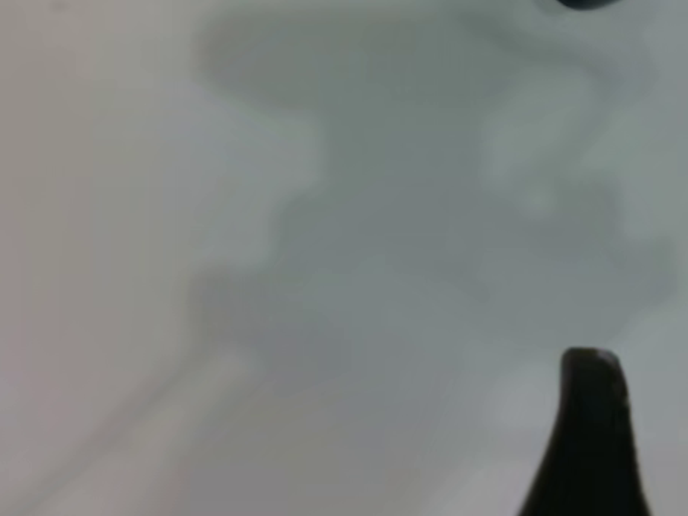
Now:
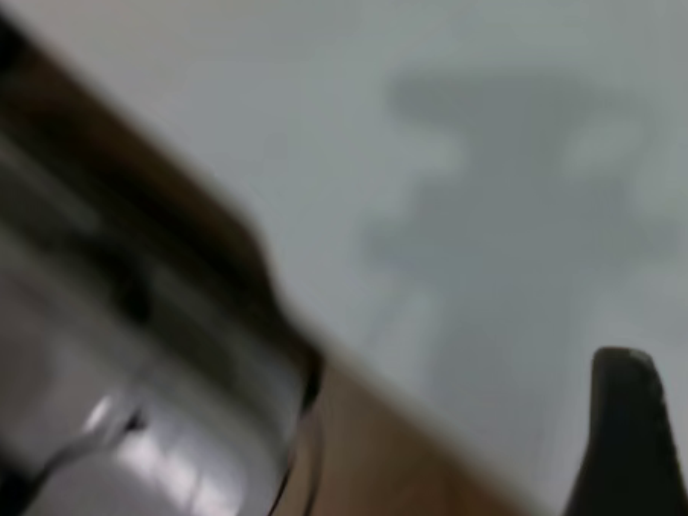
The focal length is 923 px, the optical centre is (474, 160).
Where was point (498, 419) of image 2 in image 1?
out of view
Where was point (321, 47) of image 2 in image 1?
out of view
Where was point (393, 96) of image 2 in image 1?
out of view
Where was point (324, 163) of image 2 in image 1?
out of view
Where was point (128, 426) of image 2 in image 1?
out of view
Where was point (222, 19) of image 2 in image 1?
out of view
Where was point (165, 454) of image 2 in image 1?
out of view
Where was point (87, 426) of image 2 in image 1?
out of view
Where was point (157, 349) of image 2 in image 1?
out of view
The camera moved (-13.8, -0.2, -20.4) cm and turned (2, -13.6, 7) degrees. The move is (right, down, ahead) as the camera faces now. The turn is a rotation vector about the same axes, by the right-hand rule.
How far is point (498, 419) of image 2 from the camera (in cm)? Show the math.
Same point in image 1: out of view, so can't triangulate
Depth ≈ 50.1 cm
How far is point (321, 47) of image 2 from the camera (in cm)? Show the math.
Same point in image 1: out of view, so can't triangulate
Depth ≈ 47.4 cm
